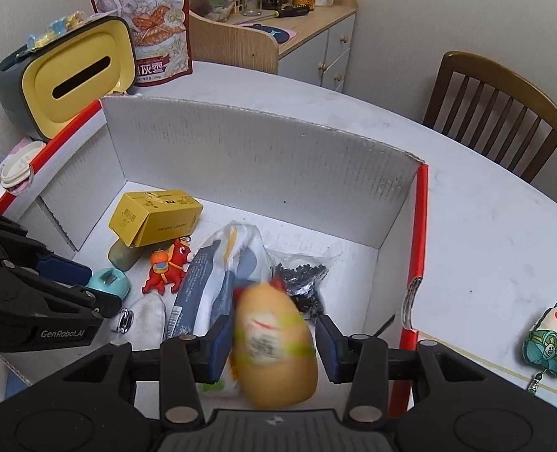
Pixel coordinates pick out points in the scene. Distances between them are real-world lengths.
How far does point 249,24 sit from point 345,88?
0.569 m

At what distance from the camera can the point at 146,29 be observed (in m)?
0.375

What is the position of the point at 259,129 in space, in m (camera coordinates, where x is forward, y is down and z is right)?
(0.222, -0.071, -0.013)

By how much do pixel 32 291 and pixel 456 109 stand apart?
104.9 centimetres

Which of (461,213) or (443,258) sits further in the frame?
(461,213)

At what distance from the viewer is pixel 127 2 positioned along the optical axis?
0.337 m

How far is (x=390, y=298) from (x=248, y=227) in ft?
0.323

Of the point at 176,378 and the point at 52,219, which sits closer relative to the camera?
the point at 176,378

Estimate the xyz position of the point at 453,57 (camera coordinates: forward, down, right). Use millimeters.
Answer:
(682, -478, 485)

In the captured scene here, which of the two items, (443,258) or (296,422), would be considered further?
(443,258)

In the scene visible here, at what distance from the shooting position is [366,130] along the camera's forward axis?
1.287 ft

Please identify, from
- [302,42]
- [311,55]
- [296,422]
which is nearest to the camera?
[296,422]

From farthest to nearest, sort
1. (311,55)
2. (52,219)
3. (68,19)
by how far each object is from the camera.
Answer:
1. (311,55)
2. (68,19)
3. (52,219)

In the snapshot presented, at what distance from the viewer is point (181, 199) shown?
0.252 metres

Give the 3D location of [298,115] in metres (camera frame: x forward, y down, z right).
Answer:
(0.402, -0.148, 0.027)

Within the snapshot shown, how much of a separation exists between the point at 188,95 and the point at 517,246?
0.490 m

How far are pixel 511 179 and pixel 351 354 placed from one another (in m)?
0.431

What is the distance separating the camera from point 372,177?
21.8 cm

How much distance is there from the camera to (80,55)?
305 mm

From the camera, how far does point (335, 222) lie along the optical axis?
0.267 metres

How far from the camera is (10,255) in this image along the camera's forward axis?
0.145 metres

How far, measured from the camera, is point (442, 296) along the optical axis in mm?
252

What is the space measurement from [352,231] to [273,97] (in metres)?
0.259
